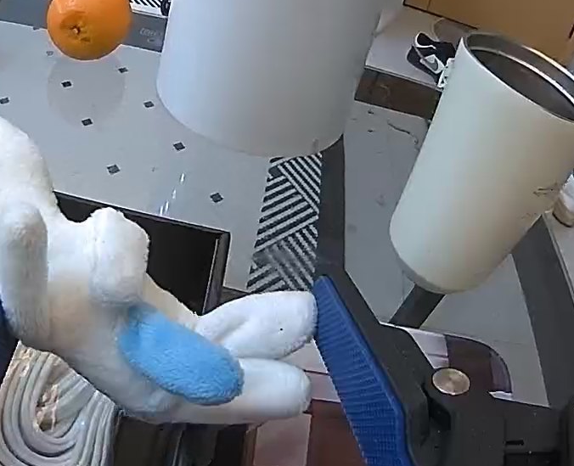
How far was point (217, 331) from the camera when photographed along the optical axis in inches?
4.68

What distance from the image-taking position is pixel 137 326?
10.2 cm

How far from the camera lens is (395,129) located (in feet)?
1.356

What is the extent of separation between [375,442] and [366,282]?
20.2 centimetres

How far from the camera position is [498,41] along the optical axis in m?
0.249

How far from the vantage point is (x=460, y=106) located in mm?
230

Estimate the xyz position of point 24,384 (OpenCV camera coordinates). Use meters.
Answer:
(-0.092, 0.059, 0.168)

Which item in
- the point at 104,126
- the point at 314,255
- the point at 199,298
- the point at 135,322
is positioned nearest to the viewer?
the point at 135,322

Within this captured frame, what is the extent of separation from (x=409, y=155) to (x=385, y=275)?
132 millimetres

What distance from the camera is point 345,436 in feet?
0.712

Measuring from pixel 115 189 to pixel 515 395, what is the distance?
0.830 ft

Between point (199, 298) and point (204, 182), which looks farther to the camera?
point (204, 182)

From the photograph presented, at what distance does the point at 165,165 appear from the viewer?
0.309 meters

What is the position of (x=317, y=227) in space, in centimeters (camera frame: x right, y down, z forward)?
(1.8, -0.3, 30.7)

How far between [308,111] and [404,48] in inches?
60.93

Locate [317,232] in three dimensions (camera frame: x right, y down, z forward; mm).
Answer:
(18, 0, 304)

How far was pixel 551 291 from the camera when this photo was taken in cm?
32.8

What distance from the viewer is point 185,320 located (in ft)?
0.382

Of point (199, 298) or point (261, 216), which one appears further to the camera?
point (261, 216)

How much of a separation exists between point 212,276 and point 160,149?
0.178m

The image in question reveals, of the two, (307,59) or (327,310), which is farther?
(307,59)

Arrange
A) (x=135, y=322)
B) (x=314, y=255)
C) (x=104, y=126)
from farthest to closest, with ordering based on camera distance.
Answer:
(x=104, y=126) > (x=314, y=255) > (x=135, y=322)

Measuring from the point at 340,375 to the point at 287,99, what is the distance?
24.2 cm
